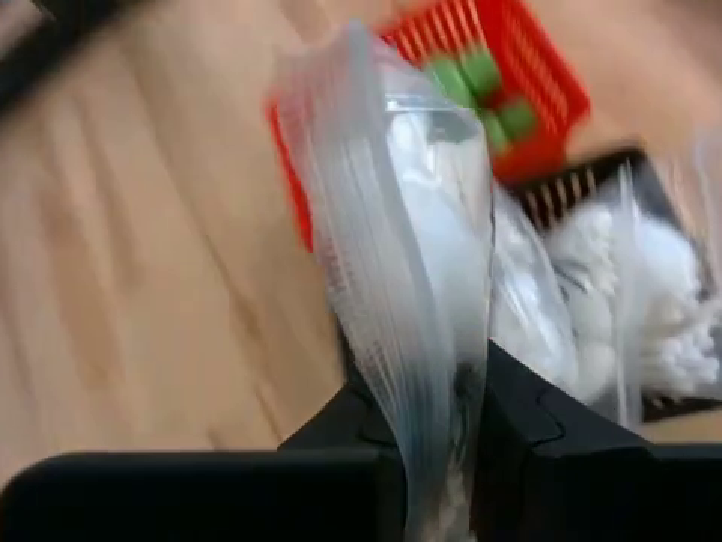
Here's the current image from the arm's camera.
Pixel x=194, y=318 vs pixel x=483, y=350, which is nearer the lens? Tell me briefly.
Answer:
It looks like pixel x=483, y=350 is nearer.
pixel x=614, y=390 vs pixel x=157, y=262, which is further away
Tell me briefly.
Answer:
Pixel x=157, y=262, it's more distant.
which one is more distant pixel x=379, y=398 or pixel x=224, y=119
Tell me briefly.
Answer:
Pixel x=224, y=119 is farther.
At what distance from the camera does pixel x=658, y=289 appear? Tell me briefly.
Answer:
0.172 meters.
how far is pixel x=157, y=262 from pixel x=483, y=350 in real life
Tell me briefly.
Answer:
That's roughly 0.353 meters.
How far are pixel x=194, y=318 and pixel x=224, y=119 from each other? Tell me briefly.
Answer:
I get 0.162 meters.
